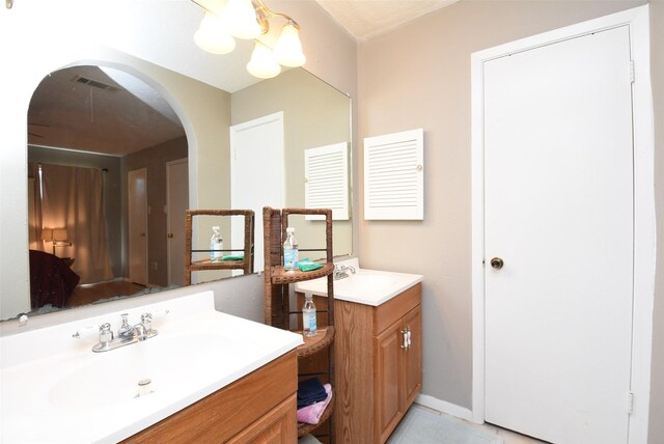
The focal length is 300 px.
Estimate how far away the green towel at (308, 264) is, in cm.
131.7
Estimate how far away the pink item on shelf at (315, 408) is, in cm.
120.2
